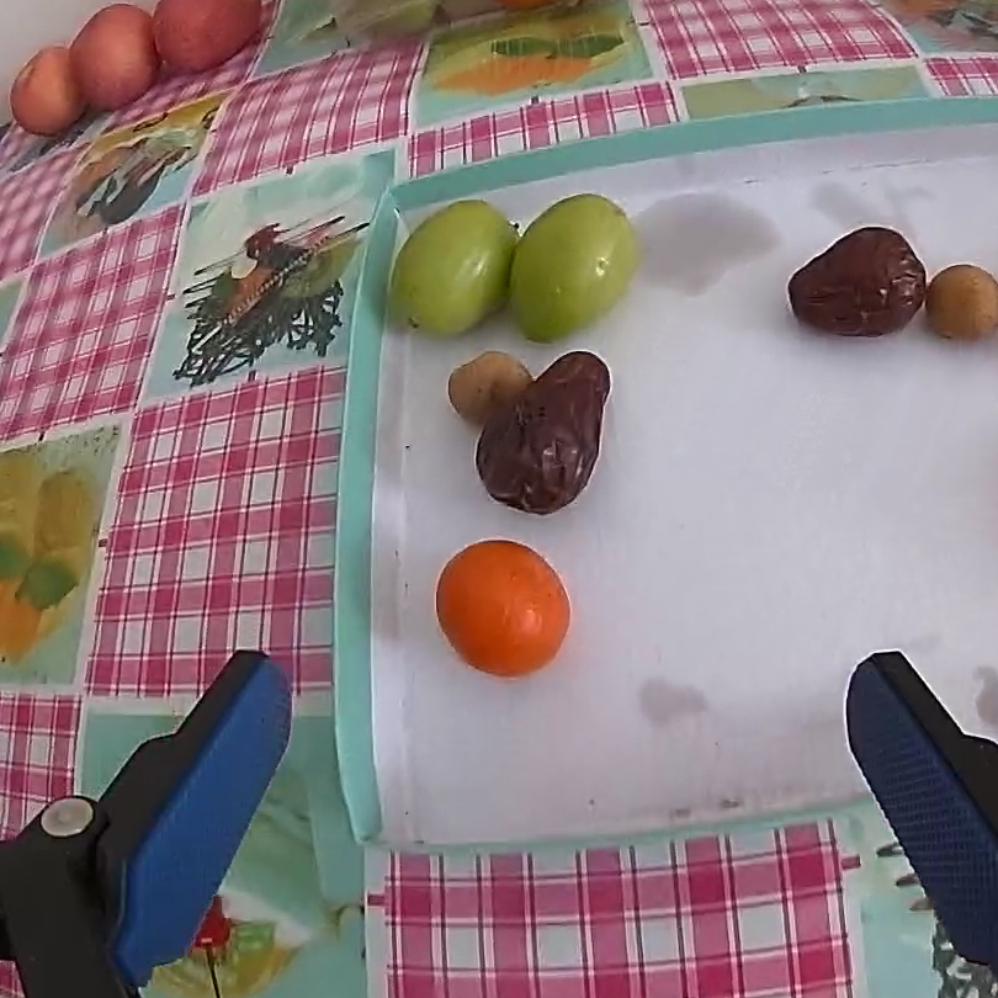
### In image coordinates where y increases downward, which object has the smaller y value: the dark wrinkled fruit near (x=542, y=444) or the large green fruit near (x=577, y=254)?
the large green fruit

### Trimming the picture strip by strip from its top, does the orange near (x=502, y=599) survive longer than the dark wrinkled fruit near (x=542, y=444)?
yes

